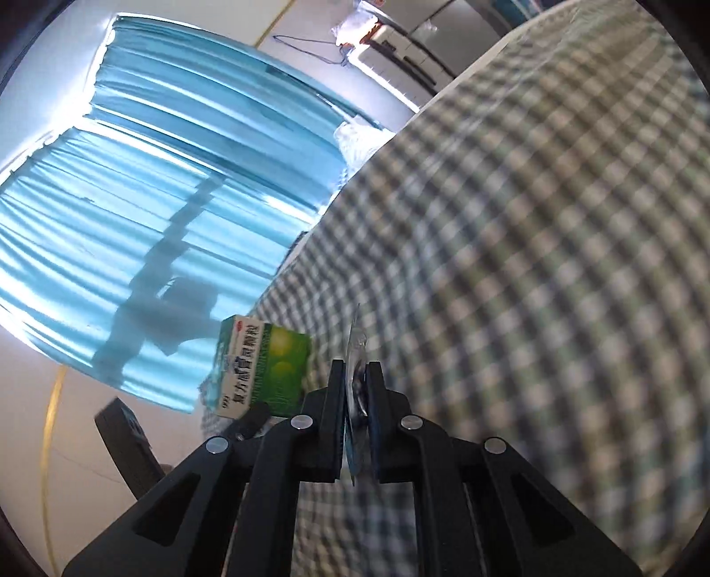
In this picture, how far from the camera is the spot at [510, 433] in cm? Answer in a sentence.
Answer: Seen from the camera, the spot at [510, 433] lies at a depth of 9.5 cm.
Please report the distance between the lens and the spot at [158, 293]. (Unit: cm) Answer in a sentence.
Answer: The distance from the camera to the spot at [158, 293] is 99.1 cm.
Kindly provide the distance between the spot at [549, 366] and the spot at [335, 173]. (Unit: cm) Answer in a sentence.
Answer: The 3D distance between the spot at [549, 366] and the spot at [335, 173] comes to 208.0 cm.
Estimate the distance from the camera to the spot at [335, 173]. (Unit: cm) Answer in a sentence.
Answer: The photo places the spot at [335, 173] at a depth of 191.9 cm.
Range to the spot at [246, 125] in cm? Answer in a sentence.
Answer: Seen from the camera, the spot at [246, 125] lies at a depth of 151.8 cm.
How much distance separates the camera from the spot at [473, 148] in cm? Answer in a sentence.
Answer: Along the camera's viewing axis, the spot at [473, 148] is 13.1 cm out.
